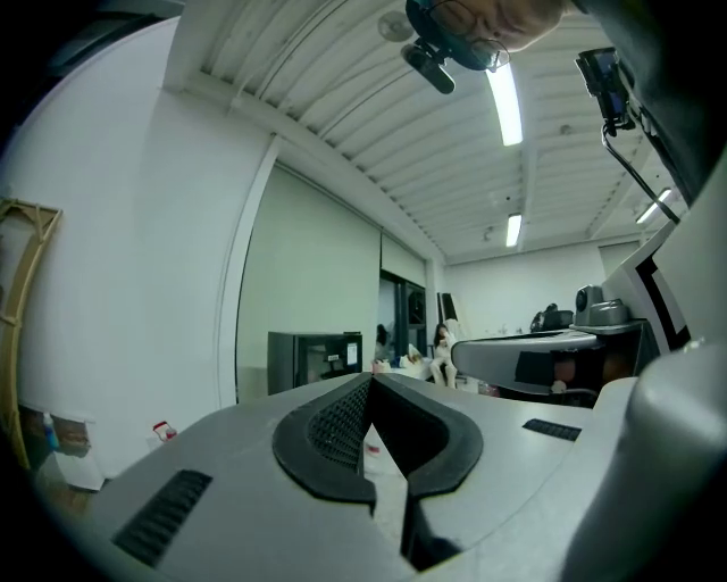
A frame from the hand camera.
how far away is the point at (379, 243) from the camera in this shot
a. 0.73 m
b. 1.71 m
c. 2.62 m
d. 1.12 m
c
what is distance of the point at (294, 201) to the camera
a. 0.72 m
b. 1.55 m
b
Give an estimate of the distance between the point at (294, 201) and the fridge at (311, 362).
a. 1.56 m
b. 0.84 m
a
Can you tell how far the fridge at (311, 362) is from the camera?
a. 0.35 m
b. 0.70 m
b
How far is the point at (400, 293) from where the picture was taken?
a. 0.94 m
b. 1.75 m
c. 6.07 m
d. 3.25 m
d
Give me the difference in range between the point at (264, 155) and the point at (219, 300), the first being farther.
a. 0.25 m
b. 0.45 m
a
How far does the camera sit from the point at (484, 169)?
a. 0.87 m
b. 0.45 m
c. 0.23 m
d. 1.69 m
d
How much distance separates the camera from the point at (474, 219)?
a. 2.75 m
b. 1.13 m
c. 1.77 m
a
